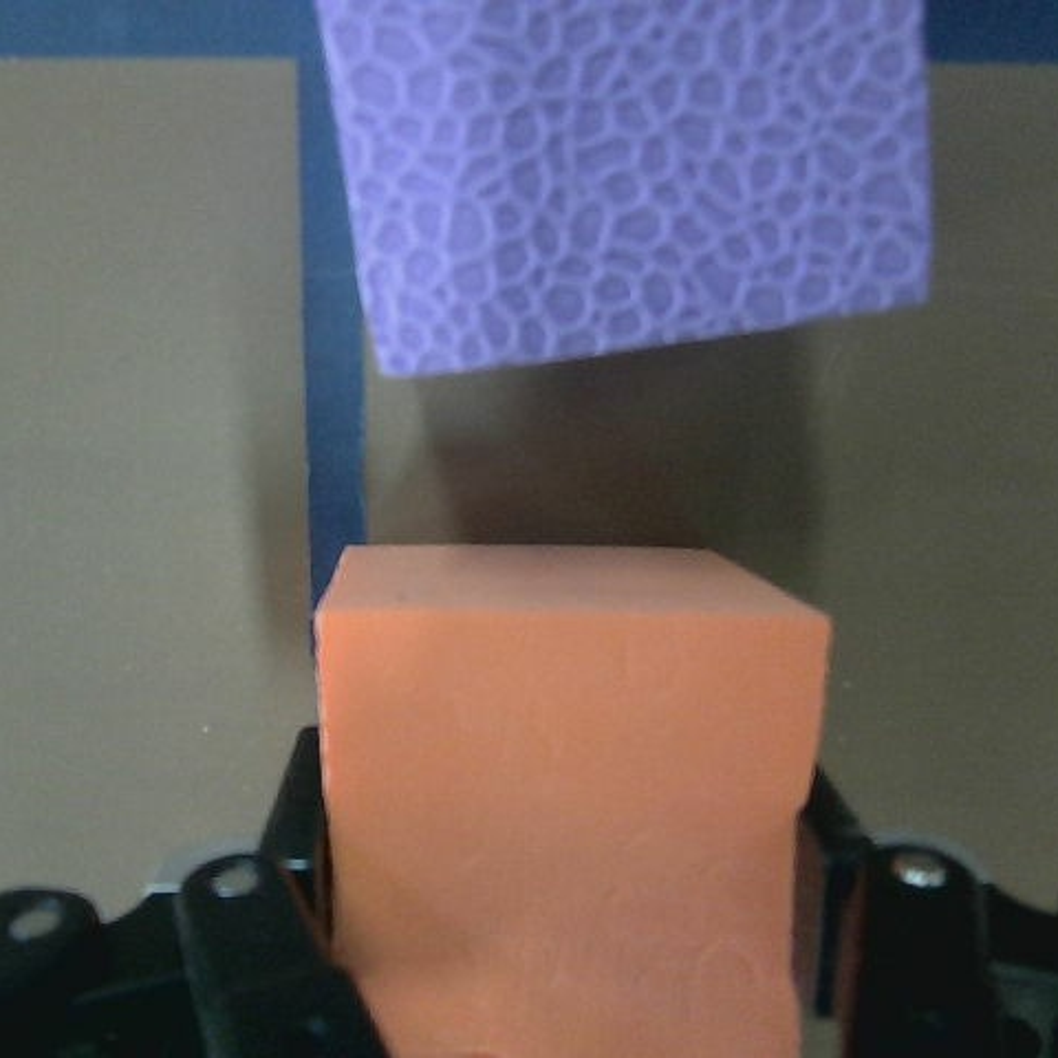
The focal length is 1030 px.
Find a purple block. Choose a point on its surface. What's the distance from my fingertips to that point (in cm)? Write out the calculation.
Where the fingertips would meet: at (546, 775), depth: about 15.9 cm
Purple block: at (589, 177), depth: about 10.3 cm
Forward = object depth - fingertip depth = 10.3 - 15.9 = -5.6 cm
Right of the fingertips: about 0.0 cm
Down from the fingertips: about -7.3 cm
Straight-line distance = sqrt(forward^2 + right^2 + down^2) = sqrt((-5.6)^2 + 0.0^2 + (-7.3)^2) = 9.2 cm
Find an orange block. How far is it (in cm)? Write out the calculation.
Location: (569, 732)
Opposite edges: (327, 802), (801, 802)
Span in pixels = 801 - 327 = 474 px
True span: about 5.9 cm
Depth = focal length * true span / span in pixels = 1030 * 5.9 / 474 = 12.8 cm
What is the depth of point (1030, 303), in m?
0.17
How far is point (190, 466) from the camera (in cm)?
17.8
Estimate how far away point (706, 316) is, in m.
0.11
